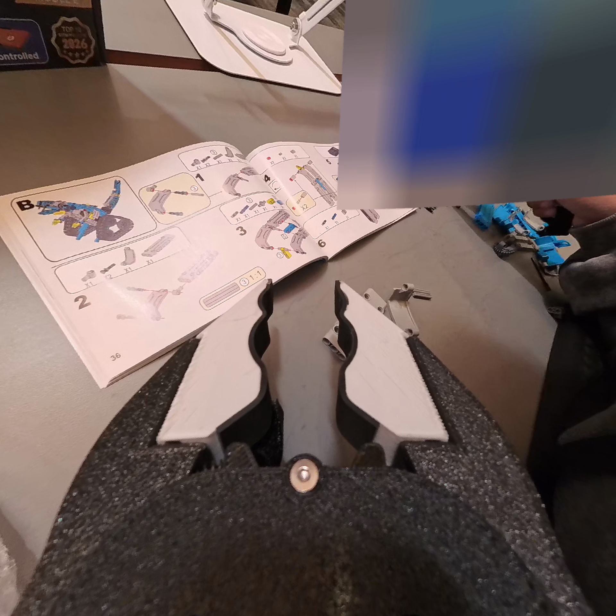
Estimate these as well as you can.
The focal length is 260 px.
Operator: Pixel column 514, row 364 and pixel column 308, row 272: distance?
Options: 9.7 inches | 4.6 inches
Robot: 9.7 inches
Operator: Work out whether pixel column 308, row 272 or pixel column 231, row 297 is the more distant one.
Options: pixel column 231, row 297 | pixel column 308, row 272
Robot: pixel column 308, row 272
Operator: Compute the depth of pixel column 165, row 285 in camera coordinates.
Options: 6.3 inches | 3.1 inches | 12.6 inches | 25.3 inches
Robot: 6.3 inches
